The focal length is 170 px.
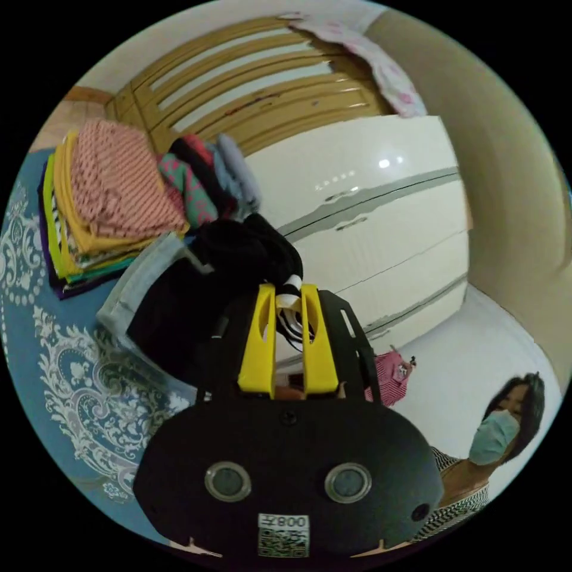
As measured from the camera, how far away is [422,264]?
136.5 cm

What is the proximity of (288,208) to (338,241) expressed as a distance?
47.7 centimetres

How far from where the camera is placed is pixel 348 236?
1.267 m

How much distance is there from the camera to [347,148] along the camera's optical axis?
0.882m

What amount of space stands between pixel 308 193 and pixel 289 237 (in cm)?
36.9

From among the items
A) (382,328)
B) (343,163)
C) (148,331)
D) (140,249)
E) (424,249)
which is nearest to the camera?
(148,331)

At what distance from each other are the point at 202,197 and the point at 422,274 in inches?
78.25

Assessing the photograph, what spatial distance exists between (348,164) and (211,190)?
0.957 m

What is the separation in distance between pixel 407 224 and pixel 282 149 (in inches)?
46.36

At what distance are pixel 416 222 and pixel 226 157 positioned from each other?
5.045 ft

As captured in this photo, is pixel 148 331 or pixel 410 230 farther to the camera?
pixel 410 230

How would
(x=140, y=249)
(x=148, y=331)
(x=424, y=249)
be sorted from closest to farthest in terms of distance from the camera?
1. (x=148, y=331)
2. (x=140, y=249)
3. (x=424, y=249)

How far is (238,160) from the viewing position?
2.287ft

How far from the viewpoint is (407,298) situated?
62.76 inches

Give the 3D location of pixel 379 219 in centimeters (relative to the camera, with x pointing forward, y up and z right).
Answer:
(116.8, 59.7, 73.8)

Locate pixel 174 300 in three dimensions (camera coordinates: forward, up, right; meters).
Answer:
(0.304, -0.014, -0.241)

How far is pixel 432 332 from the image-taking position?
76.60 inches

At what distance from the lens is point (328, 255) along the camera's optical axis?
136.6cm

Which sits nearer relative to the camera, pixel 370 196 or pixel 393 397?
pixel 370 196

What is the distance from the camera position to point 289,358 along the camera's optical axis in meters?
2.084

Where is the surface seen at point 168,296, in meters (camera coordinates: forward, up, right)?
(0.299, -0.007, -0.253)

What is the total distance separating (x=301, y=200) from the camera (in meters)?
1.130

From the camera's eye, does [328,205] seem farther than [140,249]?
Yes
